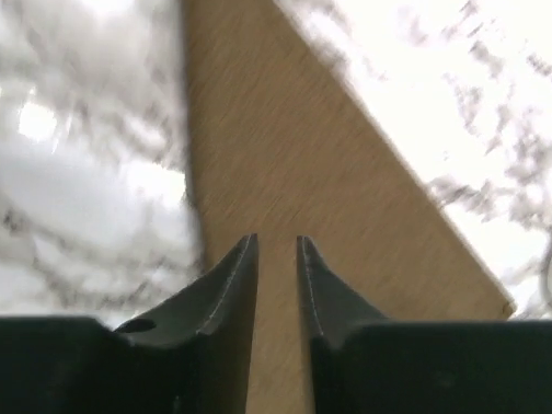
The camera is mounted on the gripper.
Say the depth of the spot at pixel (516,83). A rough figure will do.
39cm
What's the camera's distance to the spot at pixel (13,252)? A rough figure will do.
19cm
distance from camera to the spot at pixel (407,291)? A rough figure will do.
34cm
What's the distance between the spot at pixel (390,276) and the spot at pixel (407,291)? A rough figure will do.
3cm
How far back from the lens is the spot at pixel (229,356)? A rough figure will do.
8cm
